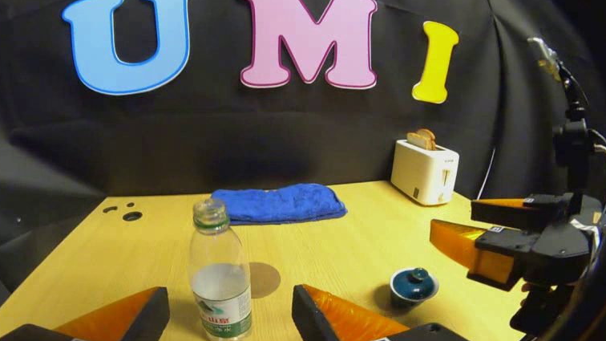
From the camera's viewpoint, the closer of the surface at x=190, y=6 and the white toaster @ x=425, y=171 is the surface at x=190, y=6.
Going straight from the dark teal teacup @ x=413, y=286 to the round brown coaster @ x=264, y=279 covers 0.236 meters.
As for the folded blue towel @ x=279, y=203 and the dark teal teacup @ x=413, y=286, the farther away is the folded blue towel.
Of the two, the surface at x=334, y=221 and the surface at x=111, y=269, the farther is the surface at x=334, y=221.
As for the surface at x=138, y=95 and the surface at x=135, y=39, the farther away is the surface at x=138, y=95.
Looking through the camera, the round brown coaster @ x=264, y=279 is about 0.381 meters away.
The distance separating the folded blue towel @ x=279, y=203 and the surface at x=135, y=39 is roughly 0.542 meters.
